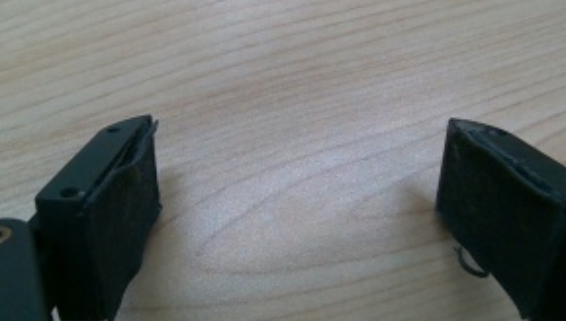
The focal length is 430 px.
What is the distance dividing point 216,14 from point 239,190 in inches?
2.40

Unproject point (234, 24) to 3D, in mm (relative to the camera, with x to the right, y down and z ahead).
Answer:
(-16, -44, 134)

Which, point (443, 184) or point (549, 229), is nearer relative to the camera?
point (549, 229)

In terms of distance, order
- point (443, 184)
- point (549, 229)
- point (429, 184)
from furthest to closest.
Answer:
point (429, 184)
point (443, 184)
point (549, 229)

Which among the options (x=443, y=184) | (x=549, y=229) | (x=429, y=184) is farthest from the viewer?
(x=429, y=184)

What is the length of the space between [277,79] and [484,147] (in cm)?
6.4

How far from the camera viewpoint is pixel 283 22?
135 millimetres

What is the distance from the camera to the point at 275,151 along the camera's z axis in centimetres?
11.7

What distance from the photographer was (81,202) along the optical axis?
0.200 feet

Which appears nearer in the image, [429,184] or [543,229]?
[543,229]

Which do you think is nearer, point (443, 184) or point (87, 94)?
point (443, 184)

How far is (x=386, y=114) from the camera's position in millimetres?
123

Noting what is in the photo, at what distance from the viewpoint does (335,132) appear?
120 mm

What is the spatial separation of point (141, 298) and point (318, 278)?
4.2cm

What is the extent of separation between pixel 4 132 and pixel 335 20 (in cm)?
10.5

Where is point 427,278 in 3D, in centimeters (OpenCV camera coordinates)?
(3.4, 2.8, 10.6)

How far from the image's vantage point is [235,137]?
0.12 metres

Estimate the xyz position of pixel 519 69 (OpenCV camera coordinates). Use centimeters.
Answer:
(7.2, -2.8, 13.2)

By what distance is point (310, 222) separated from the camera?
0.359ft

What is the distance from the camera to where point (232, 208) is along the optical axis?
0.360 feet

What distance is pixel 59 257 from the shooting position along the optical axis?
0.209ft

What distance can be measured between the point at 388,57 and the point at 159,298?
9.4 centimetres

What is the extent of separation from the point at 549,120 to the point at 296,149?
0.241ft
